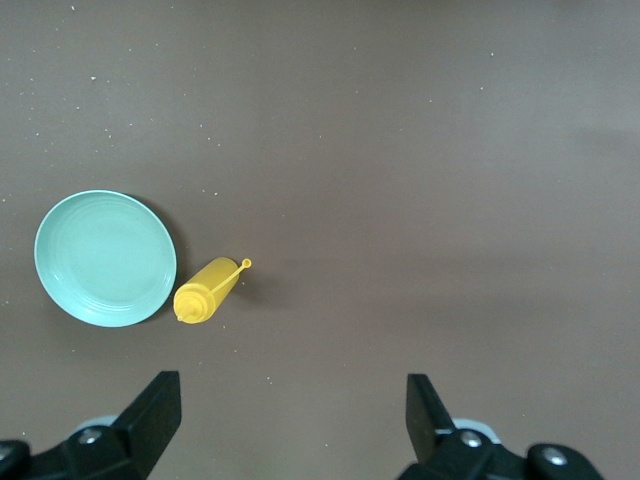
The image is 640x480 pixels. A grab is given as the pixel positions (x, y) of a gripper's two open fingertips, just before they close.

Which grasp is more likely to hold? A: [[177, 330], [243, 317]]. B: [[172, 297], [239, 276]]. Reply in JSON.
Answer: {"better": "B", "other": "slips"}

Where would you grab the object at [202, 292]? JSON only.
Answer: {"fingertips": [[191, 272], [203, 334]]}

